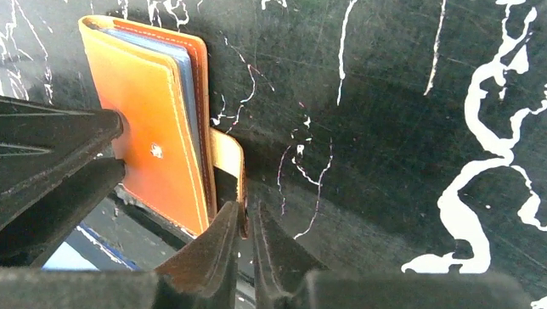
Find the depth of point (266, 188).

17.7 centimeters

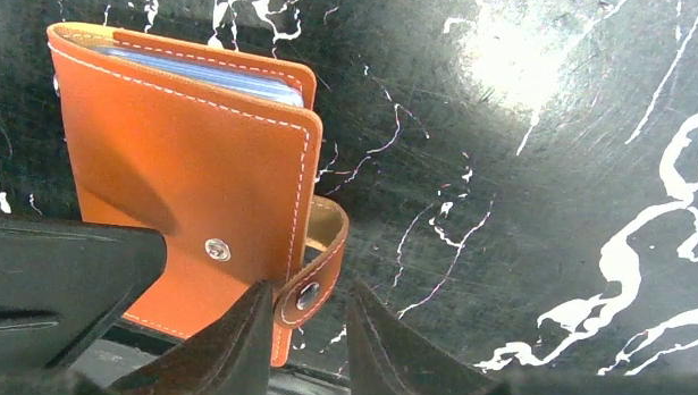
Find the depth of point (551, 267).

17.6 centimeters

